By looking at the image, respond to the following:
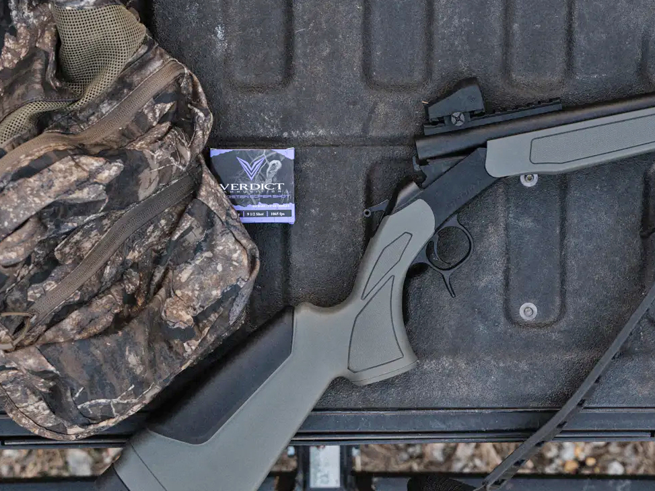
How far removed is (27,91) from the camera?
5.04ft

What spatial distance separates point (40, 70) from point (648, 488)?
4.55 feet

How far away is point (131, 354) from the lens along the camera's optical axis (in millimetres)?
1588

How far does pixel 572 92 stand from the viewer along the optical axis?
1.73 m

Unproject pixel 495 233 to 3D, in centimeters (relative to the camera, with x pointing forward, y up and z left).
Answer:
(176, 2, -32)

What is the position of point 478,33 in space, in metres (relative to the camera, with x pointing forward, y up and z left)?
(1.73, 0.39, -0.28)

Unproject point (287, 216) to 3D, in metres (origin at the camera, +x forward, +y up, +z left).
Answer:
(1.74, 0.05, 0.07)

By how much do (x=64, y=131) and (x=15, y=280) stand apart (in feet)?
0.85

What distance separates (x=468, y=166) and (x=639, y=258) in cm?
40

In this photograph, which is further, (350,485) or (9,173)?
(350,485)

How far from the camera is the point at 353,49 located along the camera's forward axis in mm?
1732

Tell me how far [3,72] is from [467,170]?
31.8 inches

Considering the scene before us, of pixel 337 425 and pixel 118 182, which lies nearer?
pixel 118 182

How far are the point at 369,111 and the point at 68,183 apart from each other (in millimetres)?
582

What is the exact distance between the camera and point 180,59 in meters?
1.73

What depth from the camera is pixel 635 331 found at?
1.77 m

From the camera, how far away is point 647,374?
177 cm

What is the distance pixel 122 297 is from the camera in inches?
63.9

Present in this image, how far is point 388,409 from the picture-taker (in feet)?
5.84

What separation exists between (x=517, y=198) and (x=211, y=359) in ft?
2.14

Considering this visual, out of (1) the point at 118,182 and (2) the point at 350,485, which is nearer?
(1) the point at 118,182
